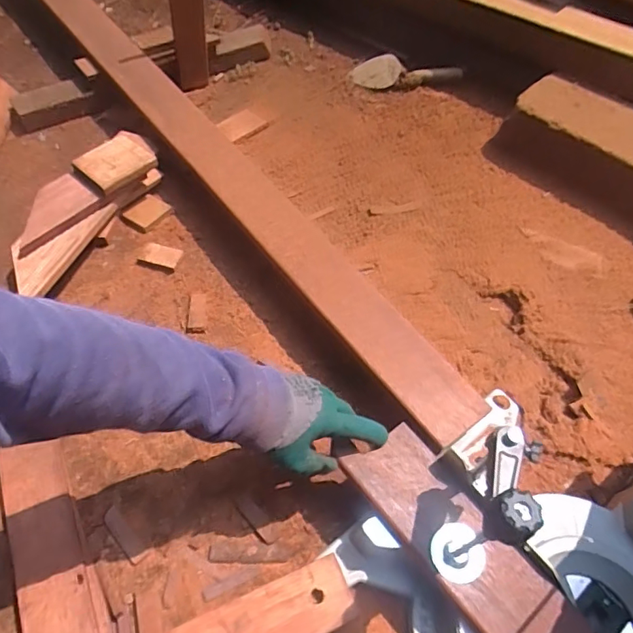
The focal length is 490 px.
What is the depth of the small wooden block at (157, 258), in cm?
81.1
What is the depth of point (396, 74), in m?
1.162
